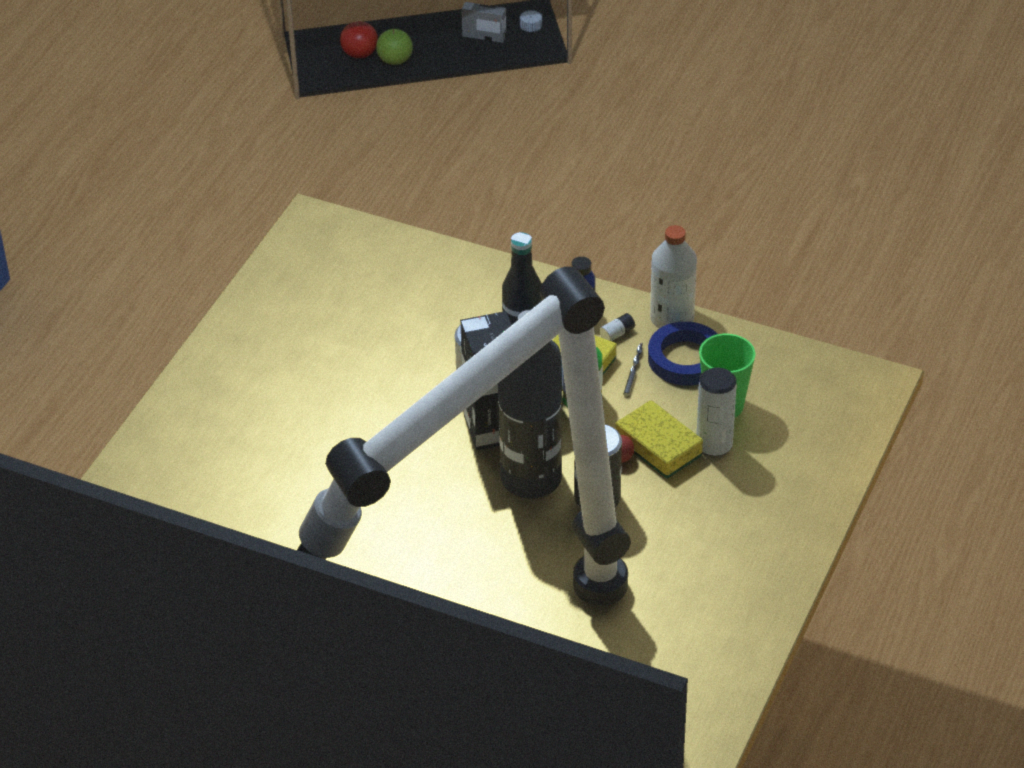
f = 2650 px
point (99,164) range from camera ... 527 cm
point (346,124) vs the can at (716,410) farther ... Point (346,124)
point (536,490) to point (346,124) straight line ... 176 cm
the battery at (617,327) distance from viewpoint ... 399 cm
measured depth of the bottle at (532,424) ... 367 cm
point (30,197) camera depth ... 520 cm
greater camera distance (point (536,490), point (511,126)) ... Point (511,126)
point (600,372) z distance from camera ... 386 cm
